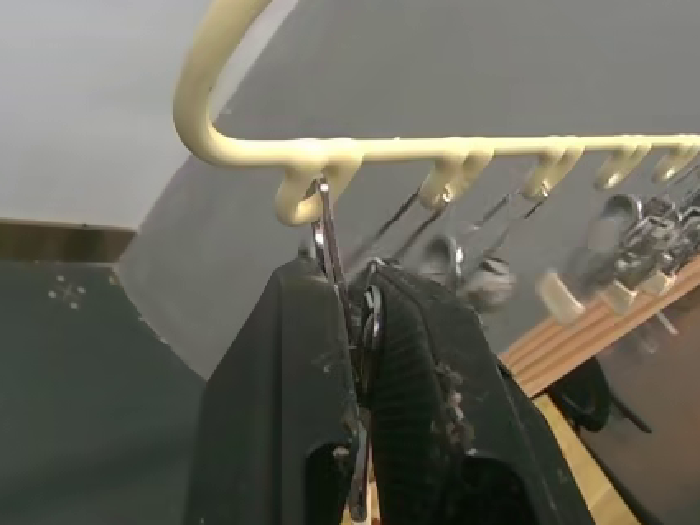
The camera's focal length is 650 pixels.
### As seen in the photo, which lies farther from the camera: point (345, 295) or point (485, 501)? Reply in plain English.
Point (345, 295) is deeper.

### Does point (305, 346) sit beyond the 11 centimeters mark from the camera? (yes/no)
no

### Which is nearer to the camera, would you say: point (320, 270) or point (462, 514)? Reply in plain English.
Point (462, 514) is closer.

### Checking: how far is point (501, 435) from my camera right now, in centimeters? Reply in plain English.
About 6.7 centimeters.

